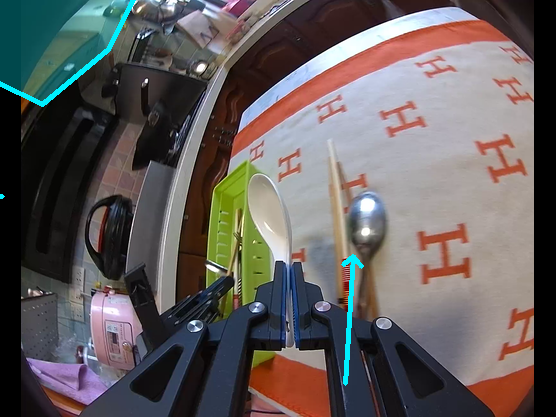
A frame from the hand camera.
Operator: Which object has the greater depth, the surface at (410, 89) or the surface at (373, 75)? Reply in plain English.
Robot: Of the surface at (410, 89) and the surface at (373, 75), the more remote from the camera is the surface at (373, 75).
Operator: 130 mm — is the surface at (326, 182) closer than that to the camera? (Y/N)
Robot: N
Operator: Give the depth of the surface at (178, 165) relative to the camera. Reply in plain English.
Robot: The surface at (178, 165) lies at roughly 491 mm from the camera.
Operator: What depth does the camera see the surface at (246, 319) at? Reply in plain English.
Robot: Measured from the camera, the surface at (246, 319) is 70 mm away.
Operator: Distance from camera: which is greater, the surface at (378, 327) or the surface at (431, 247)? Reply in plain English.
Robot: Of the surface at (378, 327) and the surface at (431, 247), the one farther from the camera is the surface at (431, 247).
